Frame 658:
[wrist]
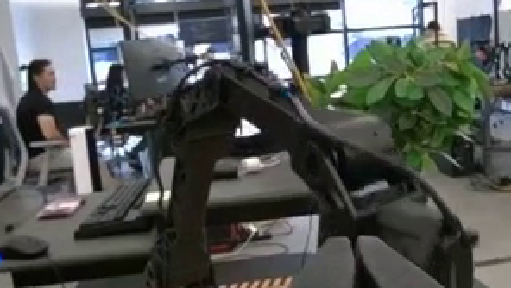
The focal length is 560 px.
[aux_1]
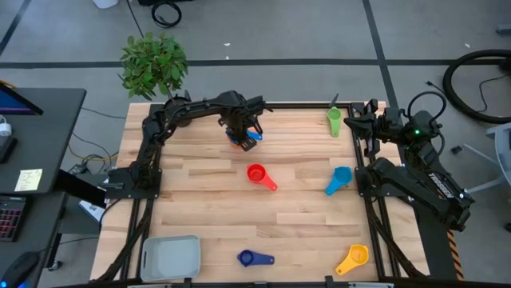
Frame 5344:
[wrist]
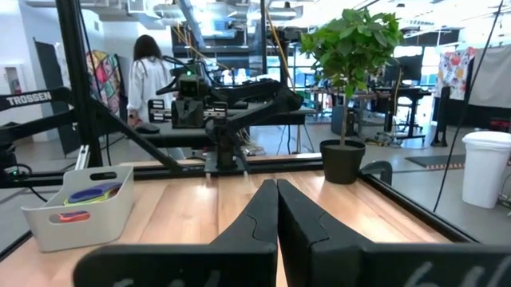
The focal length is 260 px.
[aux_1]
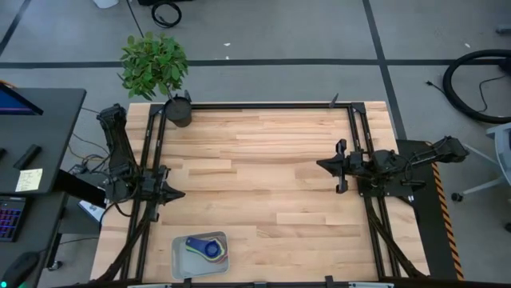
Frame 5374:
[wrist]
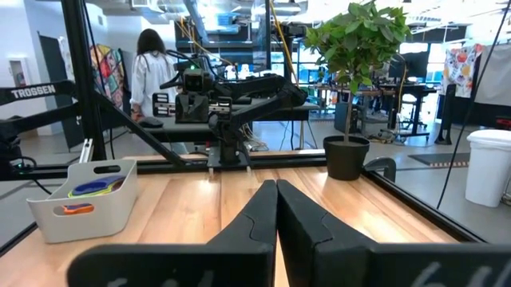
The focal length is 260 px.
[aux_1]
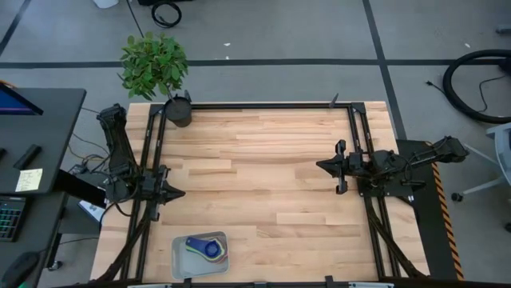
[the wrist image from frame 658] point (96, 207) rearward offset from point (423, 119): 0.72 m
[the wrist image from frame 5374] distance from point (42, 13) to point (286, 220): 5.61 m
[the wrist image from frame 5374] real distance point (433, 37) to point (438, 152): 2.36 m
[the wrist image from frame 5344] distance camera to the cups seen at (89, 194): 0.47 m
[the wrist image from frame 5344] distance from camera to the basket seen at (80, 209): 0.41 m
